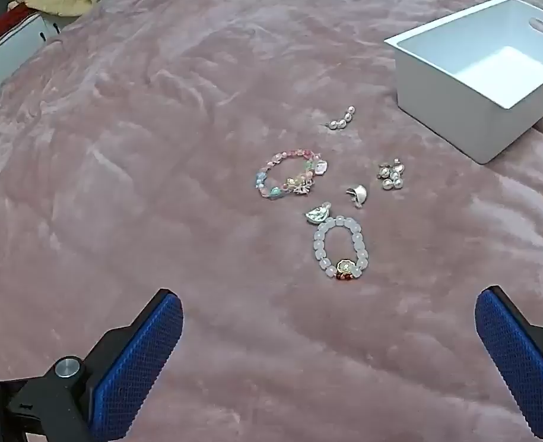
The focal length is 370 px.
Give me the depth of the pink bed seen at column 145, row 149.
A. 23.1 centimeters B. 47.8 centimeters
B
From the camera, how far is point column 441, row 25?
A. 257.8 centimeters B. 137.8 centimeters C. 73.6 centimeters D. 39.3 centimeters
D
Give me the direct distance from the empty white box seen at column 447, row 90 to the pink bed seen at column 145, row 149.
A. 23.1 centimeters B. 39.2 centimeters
B
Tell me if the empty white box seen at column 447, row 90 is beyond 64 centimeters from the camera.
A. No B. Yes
A
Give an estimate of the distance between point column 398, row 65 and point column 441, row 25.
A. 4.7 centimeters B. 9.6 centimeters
B
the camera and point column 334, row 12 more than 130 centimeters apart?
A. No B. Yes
A
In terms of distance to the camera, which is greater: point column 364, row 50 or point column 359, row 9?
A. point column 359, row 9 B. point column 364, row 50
A
